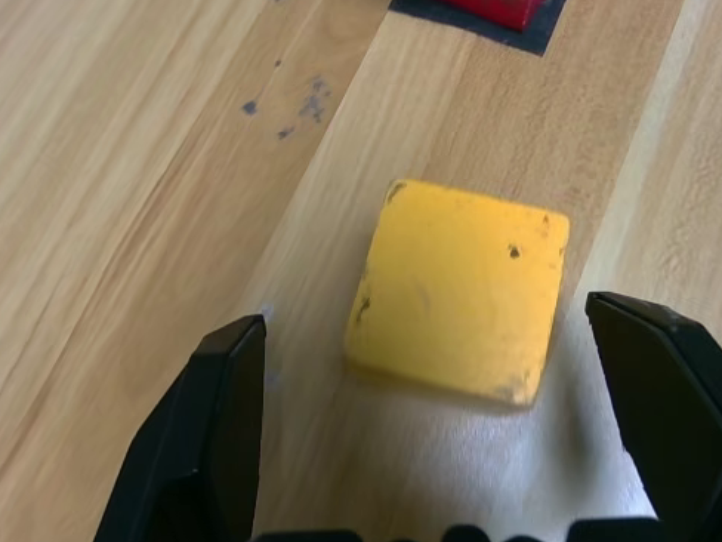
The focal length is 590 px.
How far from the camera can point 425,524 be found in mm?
135

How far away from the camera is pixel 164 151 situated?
17.4 centimetres

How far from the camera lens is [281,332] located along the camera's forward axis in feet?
0.502

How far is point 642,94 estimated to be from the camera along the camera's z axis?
0.545ft

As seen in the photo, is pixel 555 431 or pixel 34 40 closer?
pixel 555 431

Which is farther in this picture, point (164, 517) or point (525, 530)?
point (525, 530)

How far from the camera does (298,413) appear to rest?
0.478 feet

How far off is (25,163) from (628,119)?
17.5cm

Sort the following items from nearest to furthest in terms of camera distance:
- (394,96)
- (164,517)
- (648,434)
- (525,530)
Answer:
(164,517) → (648,434) → (525,530) → (394,96)

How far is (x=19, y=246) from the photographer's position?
16.8cm

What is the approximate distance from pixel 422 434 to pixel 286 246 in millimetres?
62

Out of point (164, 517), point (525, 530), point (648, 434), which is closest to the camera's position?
point (164, 517)

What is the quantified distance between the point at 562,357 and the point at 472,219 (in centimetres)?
4.6

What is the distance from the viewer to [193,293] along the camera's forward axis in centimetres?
15.9

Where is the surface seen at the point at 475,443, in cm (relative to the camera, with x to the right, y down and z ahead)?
(2.8, 4.2, 14.0)

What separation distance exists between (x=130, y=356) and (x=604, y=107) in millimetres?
147

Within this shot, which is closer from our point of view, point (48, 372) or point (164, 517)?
point (164, 517)

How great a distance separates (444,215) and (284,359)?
5.6 cm

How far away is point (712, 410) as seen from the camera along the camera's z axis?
0.262 ft

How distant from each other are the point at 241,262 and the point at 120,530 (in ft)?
0.322

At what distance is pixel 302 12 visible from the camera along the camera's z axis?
7.27 inches

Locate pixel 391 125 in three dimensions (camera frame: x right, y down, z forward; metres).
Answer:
(0.009, -0.041, 0.169)

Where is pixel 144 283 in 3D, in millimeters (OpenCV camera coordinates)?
(-60, 3, 161)
